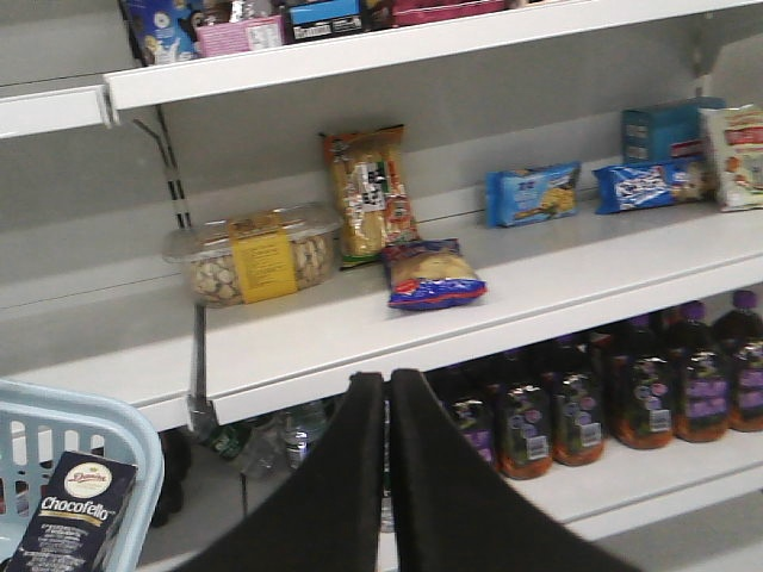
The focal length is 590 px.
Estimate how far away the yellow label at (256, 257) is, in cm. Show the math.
True size ≈ 7.2 cm
Endpoints: (234, 262), (290, 250)
Apparent size = √((290 − 234)² + (262 − 250)²) = 57 px
Depth = focal length × true size / apparent size = 590 × 7.2 / 57 = 74.5 cm
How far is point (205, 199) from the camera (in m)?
0.873
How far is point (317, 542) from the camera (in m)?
0.062
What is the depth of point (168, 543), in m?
0.798
